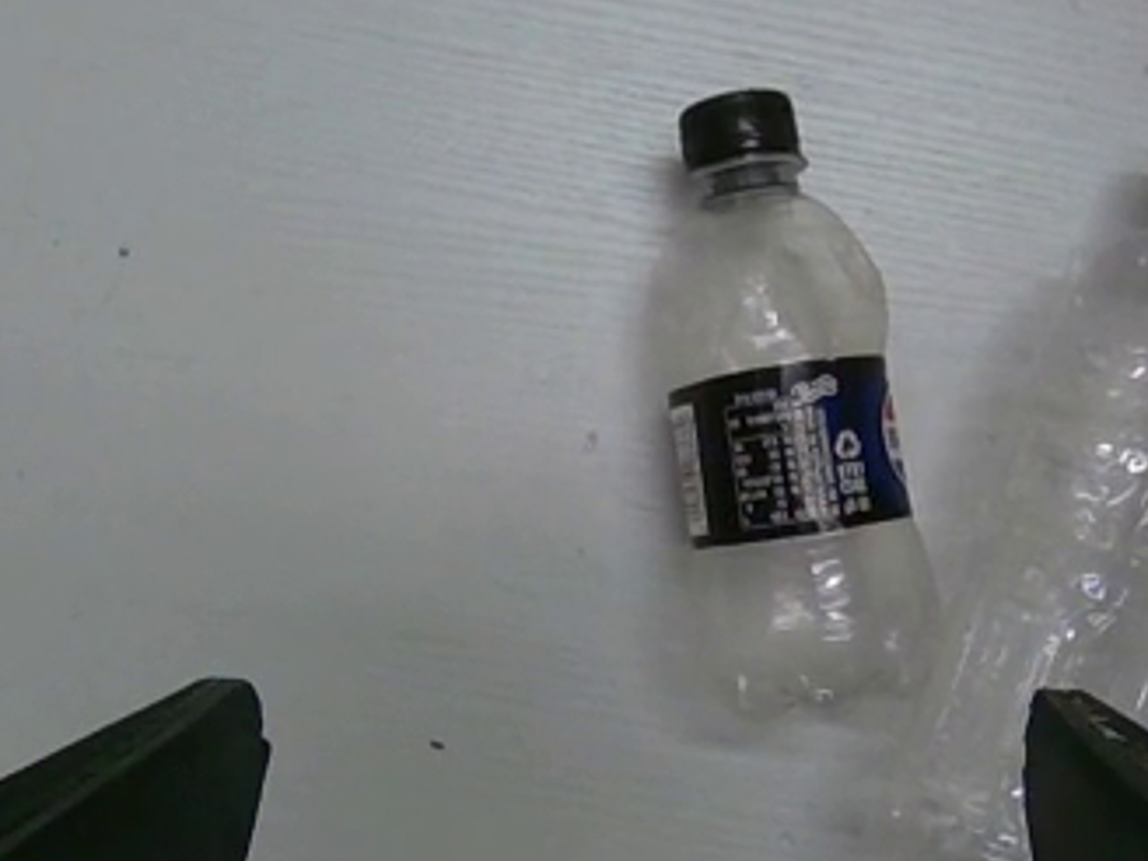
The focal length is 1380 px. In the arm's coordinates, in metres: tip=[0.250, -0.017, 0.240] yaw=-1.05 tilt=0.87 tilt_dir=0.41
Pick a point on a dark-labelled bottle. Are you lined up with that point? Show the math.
Dark-labelled bottle: at (792, 463)
Spot straight below the gripper: (562, 600)
Gap right in the picture ≈ 0.052 m
Gap up in the picture ≈ 0.036 m
Picture right, in the arm's axes = (cos(yaw), sin(yaw)) = (cos(-1.05), sin(-1.05)) = (0.498, -0.867)
Picture up, in the arm's axes = (-sin(yaw), cos(yaw)) = (0.867, 0.498)
Move = gap right · picture right + gap up · picture up = 0.052 · (0.498, -0.867) + 0.036 · (0.867, 0.498) = (0.057, -0.027) m
Target = tip + move = (0.250, -0.017) + (0.057, -0.027) = (0.307, -0.044) m
Length of the move = √(0.057² + (-0.027)²) = 0.063 m
Lined up (within 0.02 m)? 0.063 ≥ 0.02, so no
